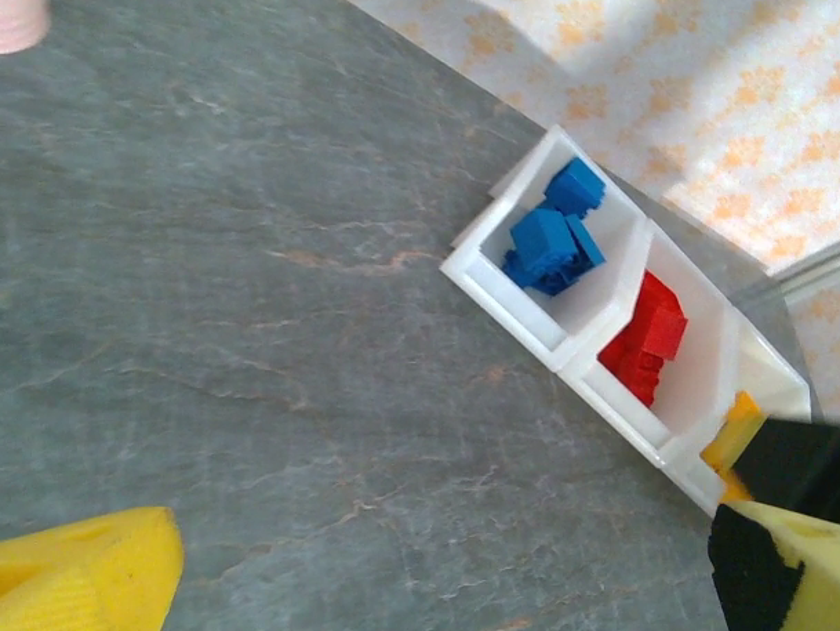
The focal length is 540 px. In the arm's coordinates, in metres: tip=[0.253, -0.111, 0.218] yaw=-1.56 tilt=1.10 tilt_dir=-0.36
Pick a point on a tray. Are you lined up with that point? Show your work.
Tray: pixel (512, 315)
Spot straight below the gripper: (179, 601)
Error right in the picture ~ 0.181 m
Error up in the picture ~ 0.196 m
Picture right, in the arm's axes = (cos(yaw), sin(yaw)) = (cos(-1.56), sin(-1.56)) = (0.011, -1.000)
Picture up, in the arm's axes = (-sin(yaw), cos(yaw)) = (1.000, 0.011)
Move = error right * picture right + error up * picture up = 0.181 * (0.011, -1.000) + 0.196 * (1.000, 0.011) = (0.198, -0.179) m
Target = tip + move = (0.253, -0.111) + (0.198, -0.179) = (0.451, -0.290) m
Length of the move = sqrt(0.198**2 + (-0.179)**2) = 0.267 m
Lined up (within 0.02 m)? 0.267 >= 0.02, so no
